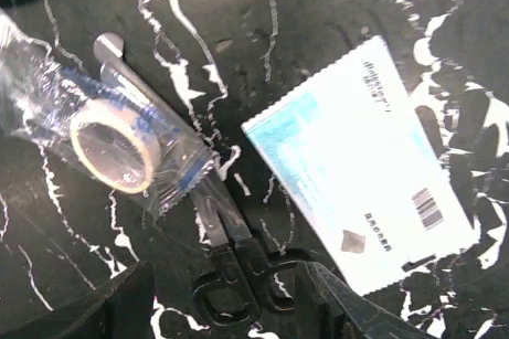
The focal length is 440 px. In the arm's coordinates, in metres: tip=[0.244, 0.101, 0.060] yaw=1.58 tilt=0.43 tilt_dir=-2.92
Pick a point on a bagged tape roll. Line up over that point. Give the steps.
Bagged tape roll: pixel (115, 144)
Going straight down, the gripper lands at: (236, 211)
Offset right in the picture ≈ -0.044 m
Offset up in the picture ≈ 0.034 m
Picture right, in the arm's axes = (cos(yaw), sin(yaw)) = (cos(1.58), sin(1.58)) = (-0.009, 1.000)
Picture up, in the arm's axes = (-sin(yaw), cos(yaw)) = (-1.000, -0.009)
Move = offset right × picture right + offset up × picture up = -0.044 × (-0.009, 1.000) + 0.034 × (-1.000, -0.009) = (-0.034, -0.044) m
New position = tip + move = (0.244, 0.101) + (-0.034, -0.044) = (0.210, 0.057) m
Length of the move = √((-0.034)² + (-0.044)²) = 0.056 m
Already lined up (within 0.02 m)? 0.056 ≥ 0.02, so no
